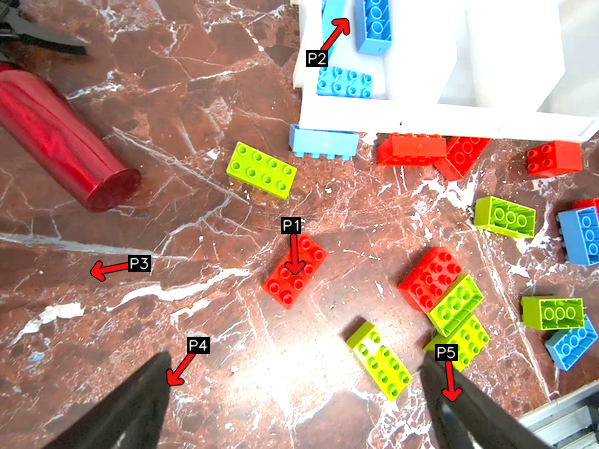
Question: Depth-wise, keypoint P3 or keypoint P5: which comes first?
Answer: Keypoint P5.

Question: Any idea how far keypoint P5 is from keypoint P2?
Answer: About 13.4 in.

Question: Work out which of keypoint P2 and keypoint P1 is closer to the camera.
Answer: Keypoint P1.

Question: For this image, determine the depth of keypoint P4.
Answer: About 3.7 in.

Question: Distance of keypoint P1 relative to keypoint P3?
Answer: About 7.1 in.

